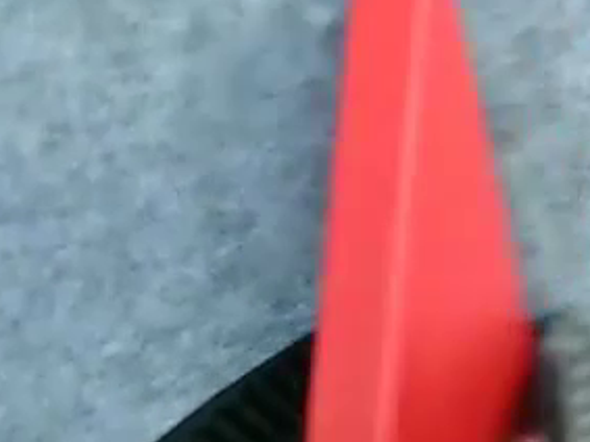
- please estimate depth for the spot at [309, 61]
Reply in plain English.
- The distance from the camera to the spot at [309, 61] is 8.3cm.
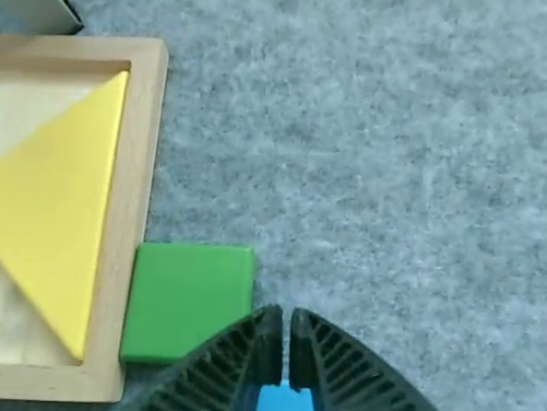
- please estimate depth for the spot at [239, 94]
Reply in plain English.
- The distance from the camera to the spot at [239, 94] is 17.9cm.
